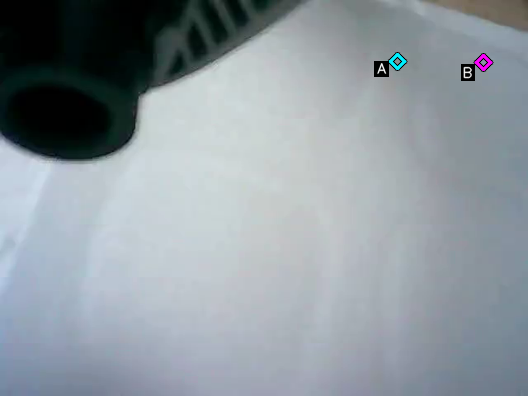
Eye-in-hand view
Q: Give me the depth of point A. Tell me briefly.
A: About 7.0 inches from the camera.
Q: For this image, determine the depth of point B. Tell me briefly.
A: I'd say 7.0 inches.
